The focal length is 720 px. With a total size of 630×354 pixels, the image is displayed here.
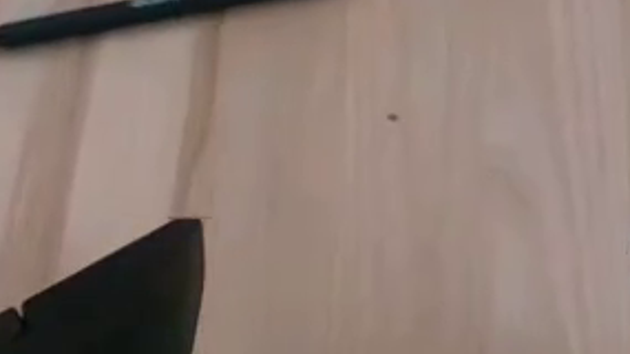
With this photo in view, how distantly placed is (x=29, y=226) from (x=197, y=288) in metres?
0.17

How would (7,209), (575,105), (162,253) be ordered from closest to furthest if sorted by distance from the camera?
1. (162,253)
2. (575,105)
3. (7,209)

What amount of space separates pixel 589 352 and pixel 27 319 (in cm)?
17.9

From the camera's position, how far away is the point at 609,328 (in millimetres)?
211

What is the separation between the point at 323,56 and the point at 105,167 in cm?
8.6

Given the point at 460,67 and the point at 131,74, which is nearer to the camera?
the point at 460,67

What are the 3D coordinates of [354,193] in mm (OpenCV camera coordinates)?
(13, 5, 235)

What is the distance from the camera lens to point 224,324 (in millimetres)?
232

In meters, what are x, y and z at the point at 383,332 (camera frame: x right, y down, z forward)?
(0.021, 0.047, 0.223)

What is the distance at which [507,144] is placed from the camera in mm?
230

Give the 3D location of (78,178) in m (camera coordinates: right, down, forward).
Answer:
(-0.082, 0.000, 0.254)

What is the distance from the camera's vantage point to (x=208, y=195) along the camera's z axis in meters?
0.24

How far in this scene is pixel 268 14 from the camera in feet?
0.85

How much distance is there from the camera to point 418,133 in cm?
23.7

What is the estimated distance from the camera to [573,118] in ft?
0.75

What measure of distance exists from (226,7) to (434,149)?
0.306ft

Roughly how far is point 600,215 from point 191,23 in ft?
0.51

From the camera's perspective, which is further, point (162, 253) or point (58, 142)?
point (58, 142)

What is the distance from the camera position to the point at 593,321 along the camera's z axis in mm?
213

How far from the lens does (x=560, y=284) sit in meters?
0.22

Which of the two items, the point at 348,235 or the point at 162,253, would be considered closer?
the point at 162,253

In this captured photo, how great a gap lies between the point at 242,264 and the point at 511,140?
9.6 cm

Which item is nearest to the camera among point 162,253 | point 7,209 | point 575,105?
point 162,253
